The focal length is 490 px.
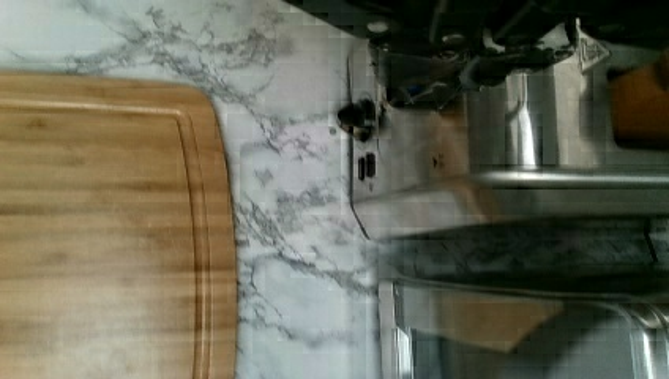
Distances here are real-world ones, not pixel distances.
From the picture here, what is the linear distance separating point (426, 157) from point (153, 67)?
20.8 cm

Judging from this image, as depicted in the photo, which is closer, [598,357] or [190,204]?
[598,357]

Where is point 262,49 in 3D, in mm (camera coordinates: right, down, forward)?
(-59, -101, 365)

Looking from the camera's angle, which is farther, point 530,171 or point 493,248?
point 493,248

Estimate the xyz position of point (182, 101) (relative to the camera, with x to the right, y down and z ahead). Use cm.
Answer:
(-10.6, -5.5, 32.4)

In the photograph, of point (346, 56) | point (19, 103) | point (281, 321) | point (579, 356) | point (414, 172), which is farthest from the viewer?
point (346, 56)

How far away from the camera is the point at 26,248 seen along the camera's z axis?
28.6cm

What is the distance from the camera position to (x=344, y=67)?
0.38 meters

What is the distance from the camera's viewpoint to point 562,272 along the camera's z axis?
0.42 meters

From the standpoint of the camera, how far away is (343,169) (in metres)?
0.37

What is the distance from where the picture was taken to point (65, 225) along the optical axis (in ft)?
0.96

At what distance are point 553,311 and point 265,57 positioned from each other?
0.858ft

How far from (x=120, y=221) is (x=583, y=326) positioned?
0.852 ft

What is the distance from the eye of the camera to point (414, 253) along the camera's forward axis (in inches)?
15.15

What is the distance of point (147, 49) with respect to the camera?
1.113 feet

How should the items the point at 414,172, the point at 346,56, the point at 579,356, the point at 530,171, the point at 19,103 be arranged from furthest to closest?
the point at 346,56, the point at 19,103, the point at 414,172, the point at 530,171, the point at 579,356

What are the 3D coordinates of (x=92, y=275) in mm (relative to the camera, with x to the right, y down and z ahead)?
(-151, 55, 295)

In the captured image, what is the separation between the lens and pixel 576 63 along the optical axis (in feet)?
0.70

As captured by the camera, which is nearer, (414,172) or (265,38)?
(414,172)

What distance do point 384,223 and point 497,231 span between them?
0.14 meters

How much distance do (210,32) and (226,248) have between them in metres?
0.16

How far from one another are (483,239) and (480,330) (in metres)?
0.17

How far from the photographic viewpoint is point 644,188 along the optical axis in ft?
0.74
